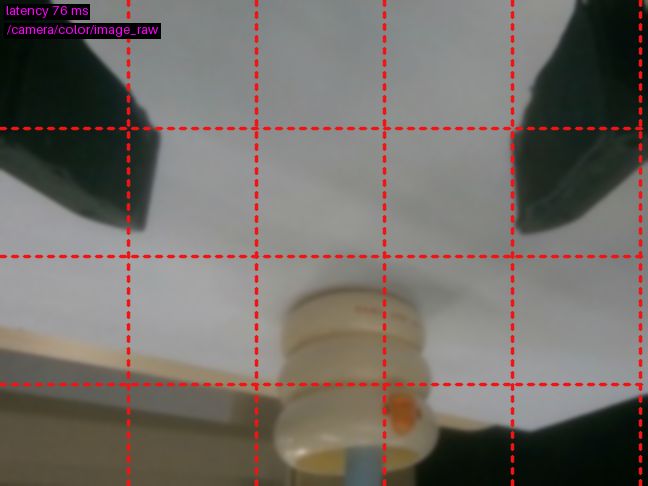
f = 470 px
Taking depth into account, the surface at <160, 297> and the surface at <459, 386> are 30.1 cm apart.
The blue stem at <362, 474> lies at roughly 27.4 cm from the camera.
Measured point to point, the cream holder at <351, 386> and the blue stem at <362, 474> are 5.2 cm apart.
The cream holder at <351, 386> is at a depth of 27.8 cm.
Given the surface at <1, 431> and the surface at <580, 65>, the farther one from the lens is the surface at <1, 431>.
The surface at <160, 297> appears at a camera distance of 33.2 cm.
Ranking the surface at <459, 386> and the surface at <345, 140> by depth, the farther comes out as the surface at <459, 386>.
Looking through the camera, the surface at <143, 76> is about 19.4 cm away.
